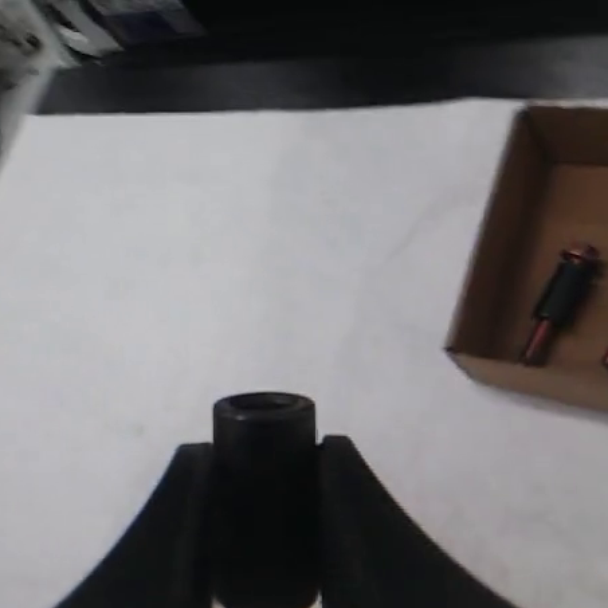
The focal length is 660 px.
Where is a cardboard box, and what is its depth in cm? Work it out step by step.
Location: (589, 175)
Edges: (564, 401), (574, 109)
Span in pixels = √((574 − 564)² + (401 − 109)²) = 292 px
Actual span ≈ 15.9 cm
Depth = focal length × actual span ÷ span in pixels = 660 × 15.9 ÷ 292 = 35.9 cm
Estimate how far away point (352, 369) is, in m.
0.422
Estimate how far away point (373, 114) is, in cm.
49.6
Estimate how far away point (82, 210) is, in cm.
63.6
